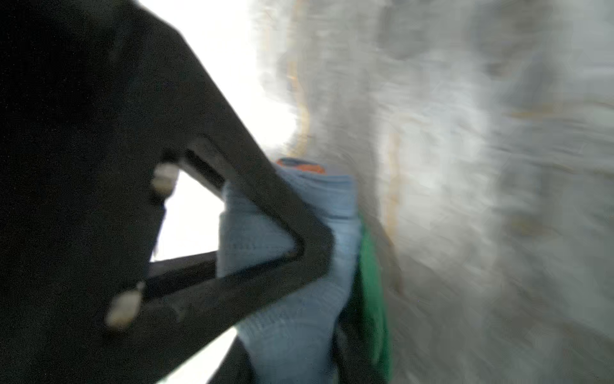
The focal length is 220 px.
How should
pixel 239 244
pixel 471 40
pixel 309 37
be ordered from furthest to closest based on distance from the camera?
pixel 309 37
pixel 471 40
pixel 239 244

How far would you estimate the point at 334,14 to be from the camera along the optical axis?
110 mm

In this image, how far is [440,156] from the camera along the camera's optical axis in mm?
90

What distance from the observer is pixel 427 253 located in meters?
0.090

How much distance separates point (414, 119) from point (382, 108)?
0.014 metres

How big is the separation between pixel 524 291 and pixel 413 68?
0.302 ft

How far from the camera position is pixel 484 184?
8.4cm

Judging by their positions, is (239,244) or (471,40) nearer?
(239,244)

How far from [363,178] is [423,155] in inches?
1.03

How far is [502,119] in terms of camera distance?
0.272ft

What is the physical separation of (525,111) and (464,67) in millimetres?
27

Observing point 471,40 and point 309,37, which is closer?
point 471,40

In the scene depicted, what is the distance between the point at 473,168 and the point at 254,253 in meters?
0.089

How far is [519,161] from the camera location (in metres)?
0.081

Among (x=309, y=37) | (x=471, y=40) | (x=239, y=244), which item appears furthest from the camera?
(x=309, y=37)

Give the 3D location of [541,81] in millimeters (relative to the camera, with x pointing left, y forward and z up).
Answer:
(-90, 79, 36)

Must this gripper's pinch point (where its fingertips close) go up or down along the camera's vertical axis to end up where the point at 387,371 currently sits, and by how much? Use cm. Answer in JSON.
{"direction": "down", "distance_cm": 2.0}

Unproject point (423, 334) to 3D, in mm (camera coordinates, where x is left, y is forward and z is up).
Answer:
(-53, 89, -57)

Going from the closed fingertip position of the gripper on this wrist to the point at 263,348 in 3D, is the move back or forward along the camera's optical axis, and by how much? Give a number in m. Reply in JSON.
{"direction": "back", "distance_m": 0.028}

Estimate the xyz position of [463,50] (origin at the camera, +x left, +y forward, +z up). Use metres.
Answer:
(-0.069, 0.089, 0.053)

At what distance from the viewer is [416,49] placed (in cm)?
9.5

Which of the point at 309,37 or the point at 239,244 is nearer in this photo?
the point at 239,244

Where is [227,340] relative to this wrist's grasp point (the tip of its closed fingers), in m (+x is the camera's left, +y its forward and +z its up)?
(0.039, 0.033, -0.034)

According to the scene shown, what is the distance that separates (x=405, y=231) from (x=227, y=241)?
0.074 m

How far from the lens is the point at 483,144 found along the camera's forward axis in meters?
0.085

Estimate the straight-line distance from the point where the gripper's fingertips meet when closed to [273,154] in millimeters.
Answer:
73

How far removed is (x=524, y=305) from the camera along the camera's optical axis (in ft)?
0.257
